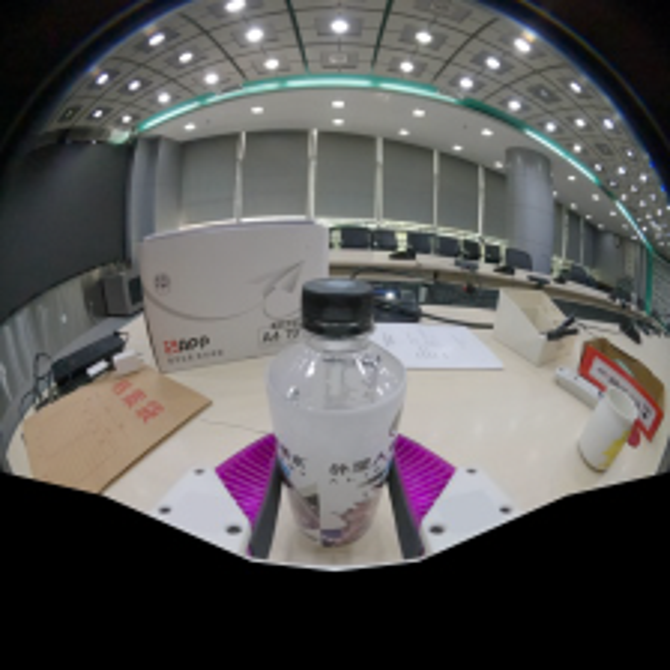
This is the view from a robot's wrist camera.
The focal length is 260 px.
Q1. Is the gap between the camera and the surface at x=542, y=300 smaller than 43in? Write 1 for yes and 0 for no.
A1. 1

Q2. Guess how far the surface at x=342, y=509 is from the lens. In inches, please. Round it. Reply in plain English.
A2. Maybe 4in.

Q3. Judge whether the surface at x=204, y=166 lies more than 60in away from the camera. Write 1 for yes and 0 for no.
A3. 1

